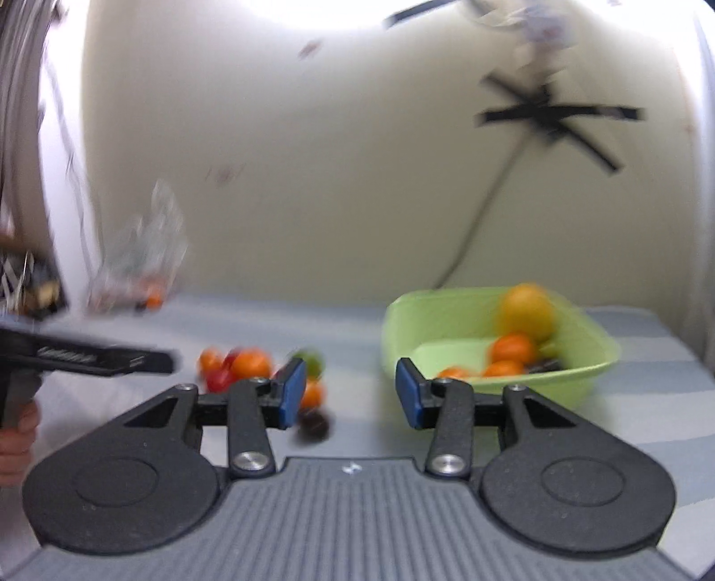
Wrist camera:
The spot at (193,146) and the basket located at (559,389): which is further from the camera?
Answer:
Probably the spot at (193,146).
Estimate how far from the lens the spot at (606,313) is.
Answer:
It's roughly 33.7 centimetres from the lens.
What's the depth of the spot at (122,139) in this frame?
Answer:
Roughly 59.0 centimetres from the viewpoint.
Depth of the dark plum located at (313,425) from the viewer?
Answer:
Roughly 21.9 centimetres.
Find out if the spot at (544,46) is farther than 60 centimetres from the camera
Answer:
nope
